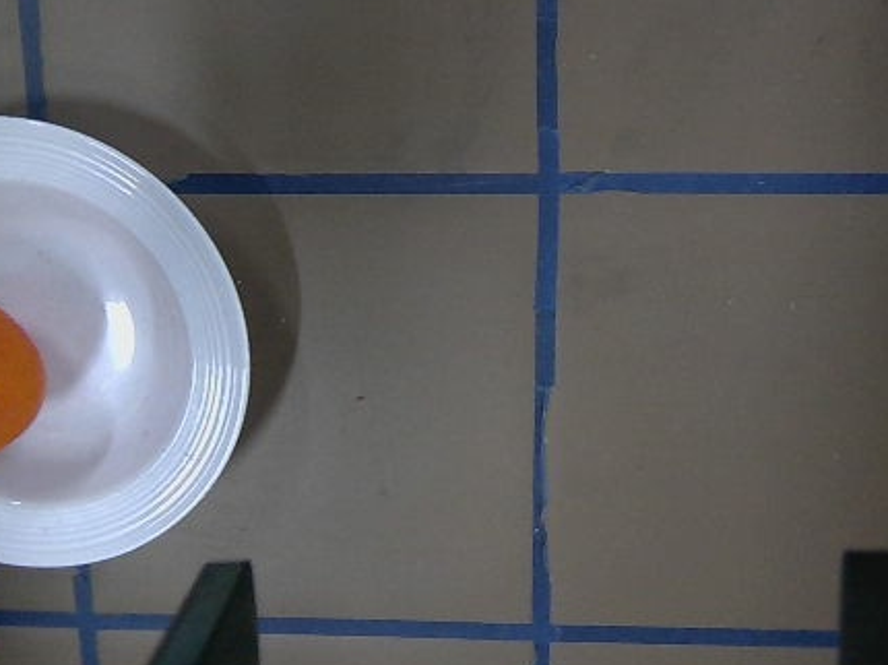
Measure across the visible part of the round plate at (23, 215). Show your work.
Real size: about 22.4 cm
Edge pixels: (27, 120), (27, 564)
Apparent size = 564 - 120 = 444 px
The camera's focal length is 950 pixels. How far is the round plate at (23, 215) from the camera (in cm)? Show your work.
Depth = focal length * real size / apparent size = 950 * 22.4 / 444 = 47.9 cm
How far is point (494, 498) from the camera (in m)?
0.489
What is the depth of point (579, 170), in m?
0.453
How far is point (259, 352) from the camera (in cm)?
48.0
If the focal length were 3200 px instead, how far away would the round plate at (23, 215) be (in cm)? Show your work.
Depth = focal length * real size / apparent size = 3200 * 22.4 / 444 = 161.4 cm
